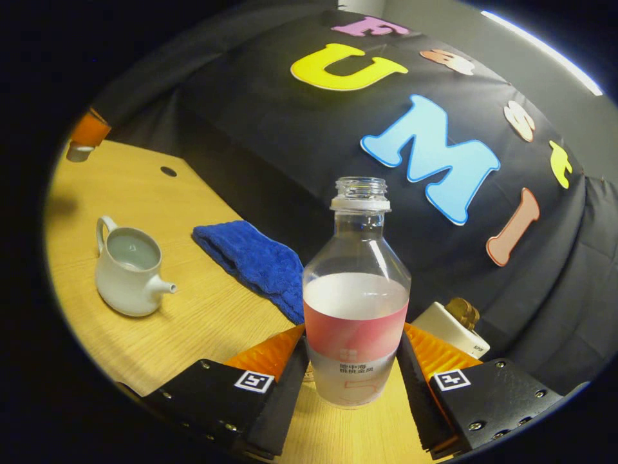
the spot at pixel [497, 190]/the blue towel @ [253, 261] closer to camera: The blue towel @ [253, 261].
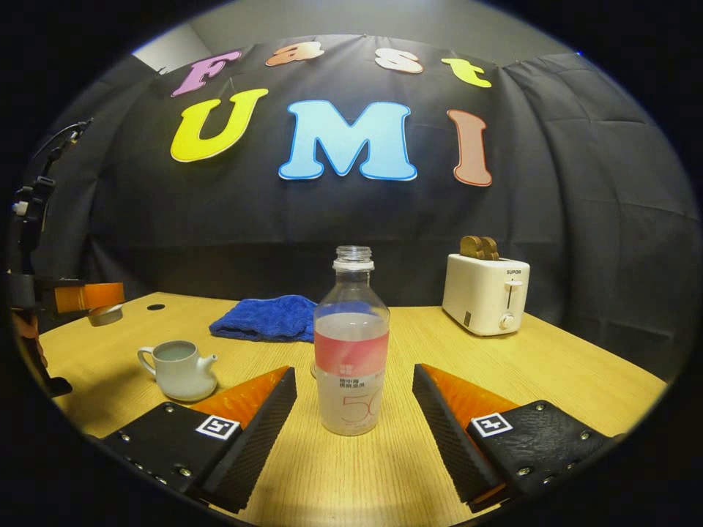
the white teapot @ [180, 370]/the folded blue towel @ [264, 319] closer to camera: The white teapot.
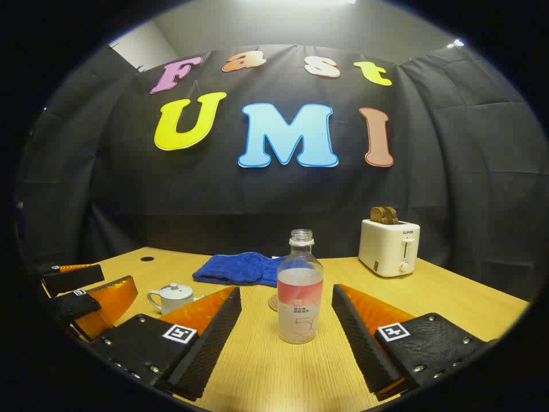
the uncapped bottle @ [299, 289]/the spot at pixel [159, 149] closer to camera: The uncapped bottle @ [299, 289].
